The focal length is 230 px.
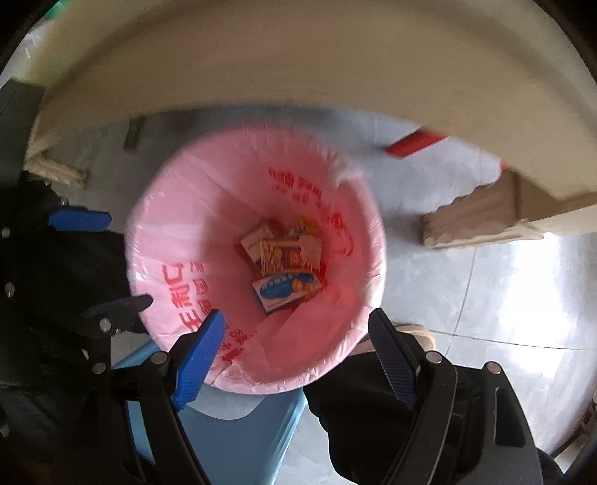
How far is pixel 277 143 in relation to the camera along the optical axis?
0.655ft

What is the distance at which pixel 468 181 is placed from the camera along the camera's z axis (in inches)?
16.08

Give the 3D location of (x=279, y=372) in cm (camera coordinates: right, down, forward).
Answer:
(-1.6, 11.0, 19.0)

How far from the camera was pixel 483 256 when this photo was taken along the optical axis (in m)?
0.394

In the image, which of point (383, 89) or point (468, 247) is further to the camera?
point (468, 247)

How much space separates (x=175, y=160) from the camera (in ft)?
0.655

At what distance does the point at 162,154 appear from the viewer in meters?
0.522

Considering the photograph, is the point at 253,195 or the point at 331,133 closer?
the point at 253,195

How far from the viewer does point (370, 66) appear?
0.187 feet

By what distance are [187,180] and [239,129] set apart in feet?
0.284

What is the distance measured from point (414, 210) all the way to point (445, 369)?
0.431 m

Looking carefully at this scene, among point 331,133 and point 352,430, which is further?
point 331,133

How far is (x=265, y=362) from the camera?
21.2 cm

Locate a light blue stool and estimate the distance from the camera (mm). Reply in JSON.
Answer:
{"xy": [239, 429], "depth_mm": 255}

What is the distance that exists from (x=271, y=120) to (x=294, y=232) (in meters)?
0.293

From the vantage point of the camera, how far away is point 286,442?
26.8 centimetres

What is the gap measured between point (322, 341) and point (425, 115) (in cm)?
19.2

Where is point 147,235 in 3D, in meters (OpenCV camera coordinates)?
(-0.166, -0.019, 0.217)
